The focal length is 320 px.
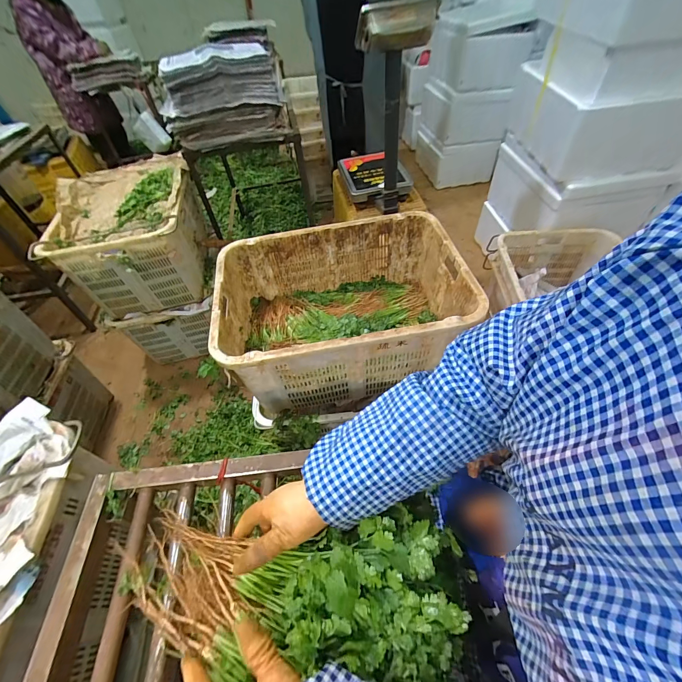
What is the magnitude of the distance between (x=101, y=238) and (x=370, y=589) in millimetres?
1393

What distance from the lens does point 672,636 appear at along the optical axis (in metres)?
0.142

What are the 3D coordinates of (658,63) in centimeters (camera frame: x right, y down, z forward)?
(104.7, -91.5, 105.7)

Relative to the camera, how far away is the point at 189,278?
4.255ft

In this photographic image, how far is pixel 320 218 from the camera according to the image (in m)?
2.305

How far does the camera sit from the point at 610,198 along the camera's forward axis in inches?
53.01

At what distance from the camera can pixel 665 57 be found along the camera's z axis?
1.047 m

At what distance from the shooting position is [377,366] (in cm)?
86.3

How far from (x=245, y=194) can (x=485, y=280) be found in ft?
5.607

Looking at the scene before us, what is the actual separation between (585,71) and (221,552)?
64.96 inches

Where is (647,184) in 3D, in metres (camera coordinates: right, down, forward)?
(1.266, -0.647, 1.323)

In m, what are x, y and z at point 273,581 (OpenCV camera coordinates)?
(-0.074, 0.263, 0.350)

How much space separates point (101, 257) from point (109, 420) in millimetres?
786

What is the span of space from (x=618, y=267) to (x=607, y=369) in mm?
60

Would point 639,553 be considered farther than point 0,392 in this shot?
No

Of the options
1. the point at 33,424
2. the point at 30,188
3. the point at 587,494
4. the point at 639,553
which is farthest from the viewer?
the point at 30,188

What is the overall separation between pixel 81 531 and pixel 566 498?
561mm

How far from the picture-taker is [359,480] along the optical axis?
330 mm

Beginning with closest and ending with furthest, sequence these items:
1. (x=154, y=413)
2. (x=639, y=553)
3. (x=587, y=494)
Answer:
(x=639, y=553)
(x=587, y=494)
(x=154, y=413)

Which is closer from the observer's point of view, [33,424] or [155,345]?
[33,424]

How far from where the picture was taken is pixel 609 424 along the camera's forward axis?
17.8 centimetres

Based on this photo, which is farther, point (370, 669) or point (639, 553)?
point (370, 669)

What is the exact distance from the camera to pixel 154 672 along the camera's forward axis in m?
0.348
